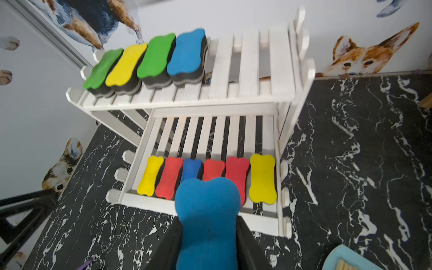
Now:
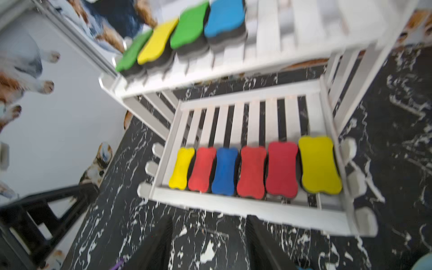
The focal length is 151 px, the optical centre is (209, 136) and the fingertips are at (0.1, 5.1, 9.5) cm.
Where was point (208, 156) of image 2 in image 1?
[175, 166]
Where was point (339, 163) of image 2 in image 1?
[277, 179]
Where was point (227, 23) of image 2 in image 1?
[186, 68]
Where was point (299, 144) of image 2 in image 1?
[250, 160]
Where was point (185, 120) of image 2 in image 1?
[158, 126]
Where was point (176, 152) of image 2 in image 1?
[146, 160]
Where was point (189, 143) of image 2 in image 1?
[160, 151]
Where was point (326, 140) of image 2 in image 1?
[271, 158]
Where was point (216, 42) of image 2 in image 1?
[177, 80]
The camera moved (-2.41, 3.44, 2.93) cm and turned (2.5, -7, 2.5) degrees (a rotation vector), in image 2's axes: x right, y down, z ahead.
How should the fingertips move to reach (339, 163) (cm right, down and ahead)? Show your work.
Same point in image 1: (277, 179)
Lens distortion: small
Without the rotation = (277, 179) rotated by (-2.5, 7, -2.5) degrees = (304, 186)
Shift in x = 304 - 339 = -35 px
Pixels from centre = 304 - 209 = 95 px
Depth = (focal length · move right - pixels from centre · move ahead) / shift = (151 · (-2.41) - 95 · 2.93) / (-35) = (-363.91 - 278.35) / (-35) = -642.26 / (-35) = 18.4 cm
Right of the camera ≈ 15.9 cm
Down from the camera ≈ 3.0 cm
Offset = (right, down, depth) - fingertips = (15.9, 3.0, 18.4) - (0.1, 5.1, 9.5) = (15.8, -2.1, 8.9) cm
Would closing now pinch that exact spot? no
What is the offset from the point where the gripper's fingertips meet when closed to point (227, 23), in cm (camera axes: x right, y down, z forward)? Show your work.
Same point in image 1: (186, 68)
Lens distortion: small
Without the rotation = (186, 68) rotated by (-2.5, 7, -2.5) degrees = (202, 77)
Shift in y = 77 - 23 = 54 px
Pixels from centre = 77 - 136 = -59 px
Depth = (focal length · move down - pixels from centre · move ahead) / shift = (151 · 3.44 - (-59) · 2.93) / 54 = (519.44 - (-172.87)) / 54 = 692.31 / 54 = 12.8 cm
Right of the camera ≈ 1.5 cm
Down from the camera ≈ -8.9 cm
Offset = (right, down, depth) - fingertips = (1.5, -8.9, 12.8) - (0.1, 5.1, 9.5) = (1.4, -14.0, 3.3) cm
Would closing now pinch that exact spot? no
